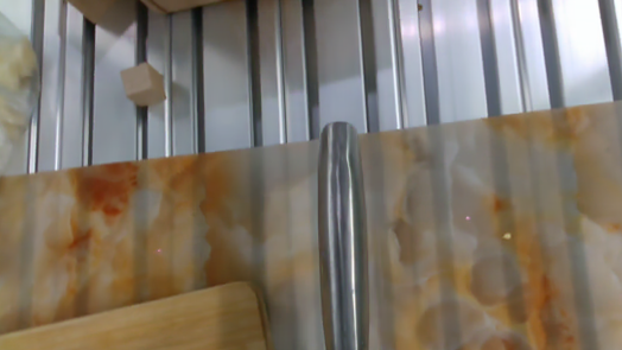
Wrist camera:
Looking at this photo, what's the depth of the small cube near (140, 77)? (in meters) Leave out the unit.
0.360
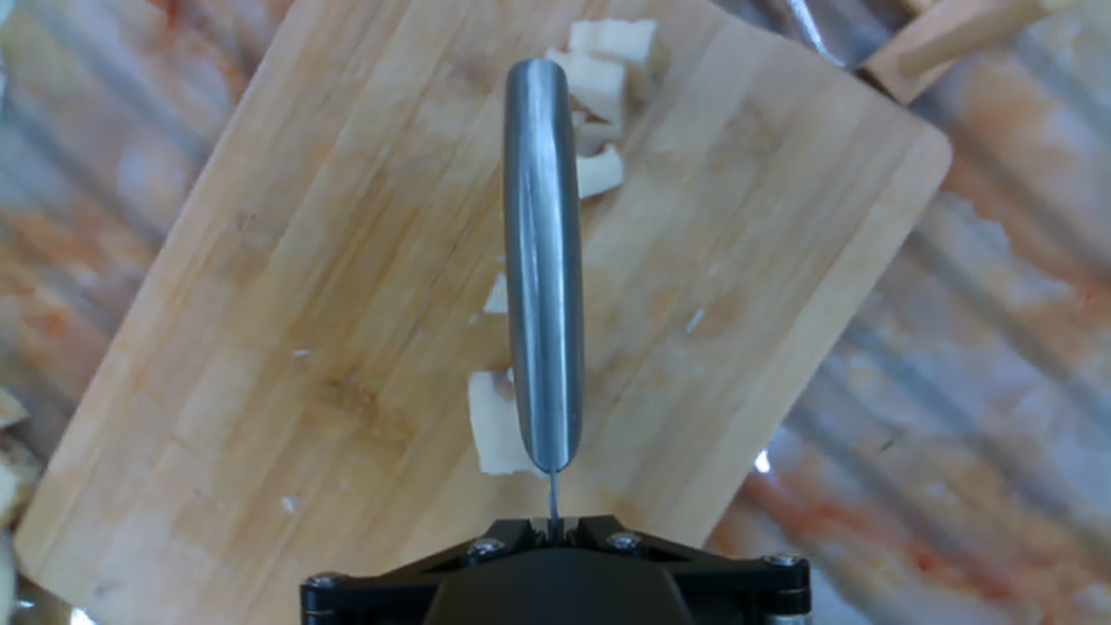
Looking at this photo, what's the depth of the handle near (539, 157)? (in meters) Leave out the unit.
0.159
